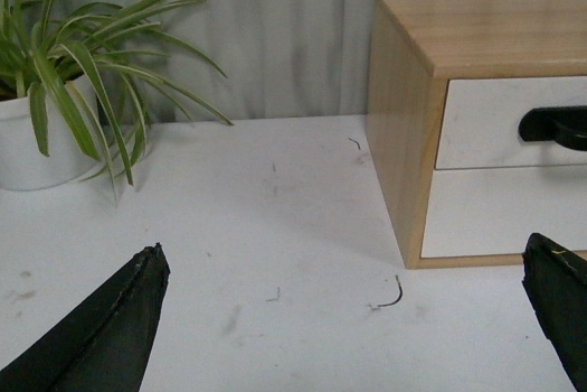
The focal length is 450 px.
> Compute the distance along the gripper's forward axis from the finger tips to the potted plant at 40,110.
11.8 in
> Work out how far left or right the potted plant at 40,110 is from the claw.
left by 9.6 in
